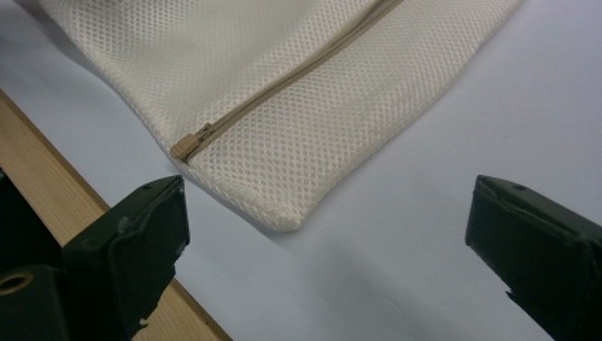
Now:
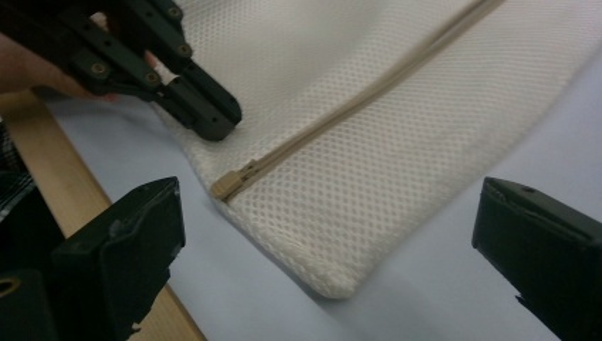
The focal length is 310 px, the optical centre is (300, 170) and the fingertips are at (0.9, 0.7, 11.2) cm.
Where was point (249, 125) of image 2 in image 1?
[203, 93]
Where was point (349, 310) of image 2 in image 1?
[297, 240]
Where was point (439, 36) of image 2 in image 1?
[372, 10]
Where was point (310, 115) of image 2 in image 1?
[259, 82]
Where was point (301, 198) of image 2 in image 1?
[252, 151]
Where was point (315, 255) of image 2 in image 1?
[267, 198]
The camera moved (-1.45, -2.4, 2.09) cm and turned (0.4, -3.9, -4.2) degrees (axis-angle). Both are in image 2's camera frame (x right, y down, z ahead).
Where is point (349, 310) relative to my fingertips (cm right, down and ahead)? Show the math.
Match in image 1: (297, 240)
Lens distortion: small
Corrected for the turn = (297, 240) rotated by (-0.4, 3.9, 4.2) degrees = (313, 243)
Shift in y = 243 - 310 = -67 px
Pixels from centre = 243 - 170 = 73 px
Depth = (focal length * move down - pixels from centre * move ahead) / shift = (310 * (-2.4) - 73 * 2.09) / (-67) = (-744 - 152.57) / (-67) = -896.57 / (-67) = 13.4 cm
Right of the camera = (x - centre x) * depth / focal length = (349 - 300) * 13.4 / 310 = 2.1 cm
Down from the camera = (y - centre y) * depth / focal length = (310 - 170) * 13.4 / 310 = 6.1 cm
Offset = (right, down, depth) - fingertips = (2.1, 6.1, 13.4) - (0.9, 0.7, 11.2) = (1.2, 5.4, 2.2) cm
If I closed now, would that point be between the fingertips? no
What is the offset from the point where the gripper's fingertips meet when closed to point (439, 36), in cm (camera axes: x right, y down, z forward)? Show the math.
Match in image 1: (372, 10)
Lens distortion: small
Corrected for the turn = (372, 10) rotated by (-0.4, 3.9, 4.2) degrees = (406, 16)
Shift in x = 406 - 439 = -33 px
Pixels from centre = 406 - 300 = 106 px
Depth = (focal length * move right - pixels from centre * move ahead) / shift = (310 * (-1.45) - 106 * 2.09) / (-33) = (-449.5 - 221.54) / (-33) = -671.04 / (-33) = 20.3 cm
Right of the camera = (x - centre x) * depth / focal length = (439 - 300) * 20.3 / 310 = 9.1 cm
Down from the camera = (y - centre y) * depth / focal length = (36 - 170) * 20.3 / 310 = -8.8 cm
Offset = (right, down, depth) - fingertips = (9.1, -8.8, 20.3) - (0.9, 0.7, 11.2) = (8.2, -9.5, 9.1) cm
If I closed now, would that point be between the fingertips? no
